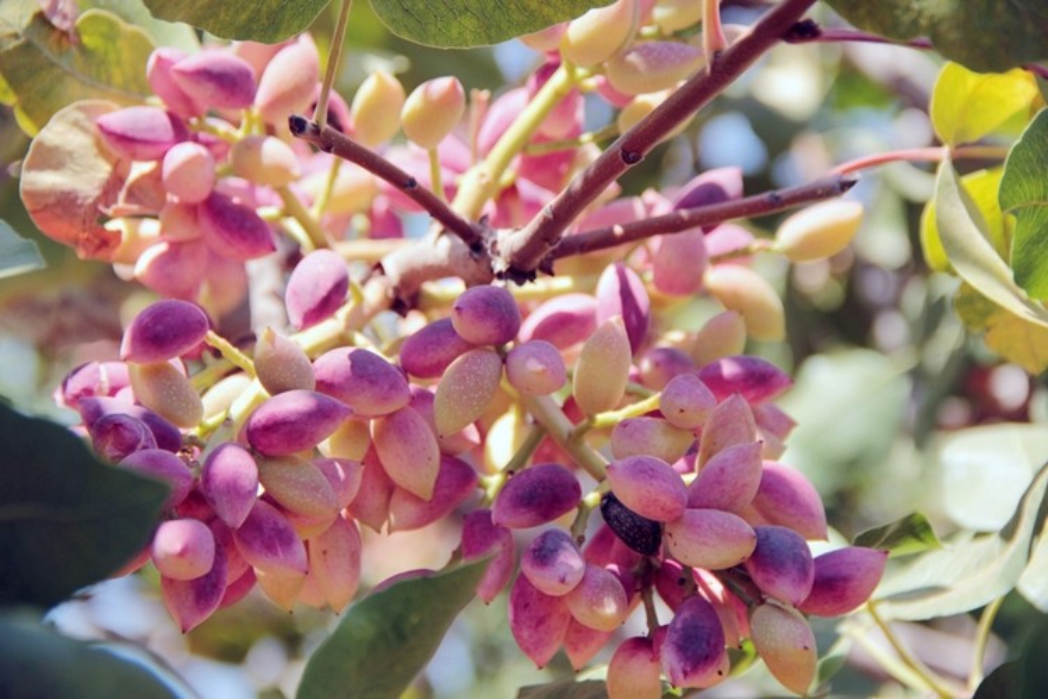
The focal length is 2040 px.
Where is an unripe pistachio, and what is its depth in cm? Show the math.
Location: (653, 66)
Endpoints: (607, 74), (703, 56)
Span in pixels = √((703 − 607)² + (74 − 56)²) = 98 px
Actual span ≈ 2.1 cm
Depth = focal length × actual span ÷ span in pixels = 2040 × 2.1 ÷ 98 = 43.7 cm
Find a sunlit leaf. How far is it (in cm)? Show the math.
Location: (977, 101)
Endpoints: (929, 115), (1036, 83)
Span in pixels = √((1036 − 929)² + (115 − 83)²) = 112 px
Actual span ≈ 2.6 cm
Depth = focal length × actual span ÷ span in pixels = 2040 × 2.6 ÷ 112 = 47.4 cm
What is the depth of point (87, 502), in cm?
33.6
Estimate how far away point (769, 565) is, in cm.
38.5
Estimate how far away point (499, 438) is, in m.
0.445
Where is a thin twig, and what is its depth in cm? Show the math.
Location: (700, 217)
Endpoints: (544, 259), (857, 181)
Span in pixels = √((857 − 544)² + (259 − 181)²) = 323 px
Actual span ≈ 6.7 cm
Depth = focal length × actual span ÷ span in pixels = 2040 × 6.7 ÷ 323 = 42.3 cm
